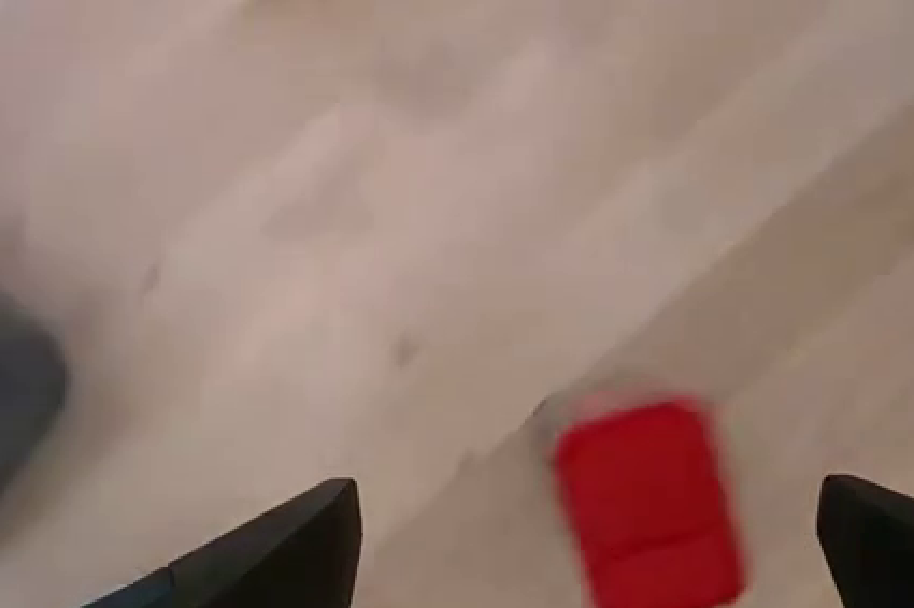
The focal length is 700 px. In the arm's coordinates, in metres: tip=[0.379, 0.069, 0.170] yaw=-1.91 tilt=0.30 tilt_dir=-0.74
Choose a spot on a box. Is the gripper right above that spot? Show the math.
Box: pixel (648, 512)
Going straight down, the gripper lands at: (493, 412)
Gap right in the image ≈ 0.039 m
Gap up in the image ≈ -0.022 m
Image right, in the arm's axes = (cos(yaw), sin(yaw)) = (cos(-1.91), sin(-1.91)) = (-0.333, -0.943)
Image up, in the arm's axes = (-sin(yaw), cos(yaw)) = (0.943, -0.333)
Move = gap right · image right + gap up · image up = 0.039 · (-0.333, -0.943) + (-0.022) · (0.943, -0.333) = (-0.034, -0.029) m
Target = tip + move = (0.379, 0.069) + (-0.034, -0.029) = (0.345, 0.040) m
Distance to move = √((-0.034)² + (-0.029)²) = 0.045 m
Lined up (within 0.02 m)? 0.045 ≥ 0.02, so no
